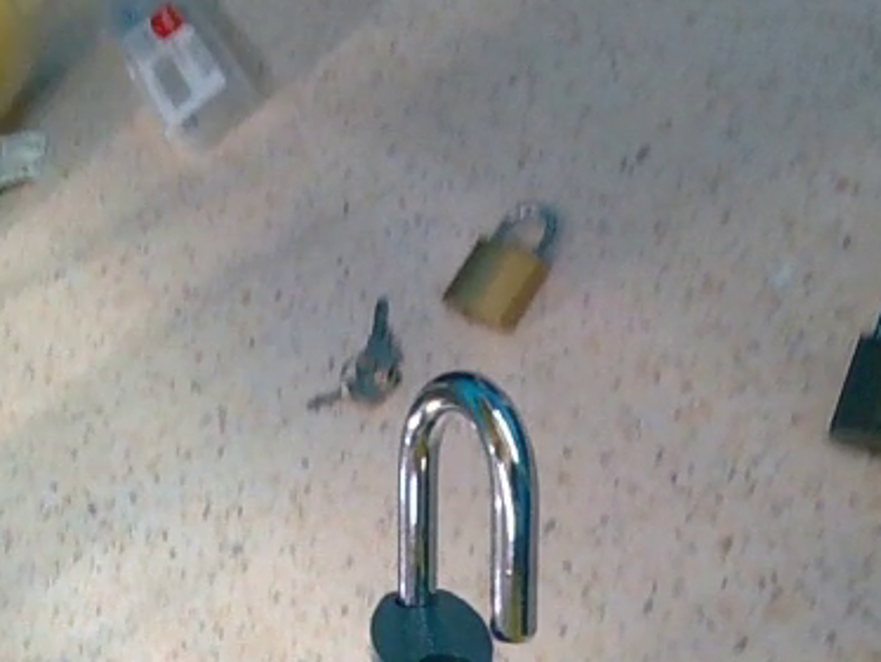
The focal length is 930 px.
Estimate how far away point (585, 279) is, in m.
0.282
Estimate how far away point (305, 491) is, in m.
0.292
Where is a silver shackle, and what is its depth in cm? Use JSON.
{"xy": [465, 394], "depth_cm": 8.9}
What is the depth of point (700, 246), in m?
0.270
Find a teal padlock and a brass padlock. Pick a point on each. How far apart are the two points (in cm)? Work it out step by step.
Teal padlock: at (432, 646), depth: about 8.7 cm
Brass padlock: at (500, 274), depth: about 28.3 cm
Gap in the image plane: about 7.2 cm
Depth gap = 28.3 - 8.7 = 19.6 cm
Straight-line distance = sqrt(gap in the image plane^2 + depth gap^2) = sqrt(7.2^2 + 19.6^2) = 20.9 cm
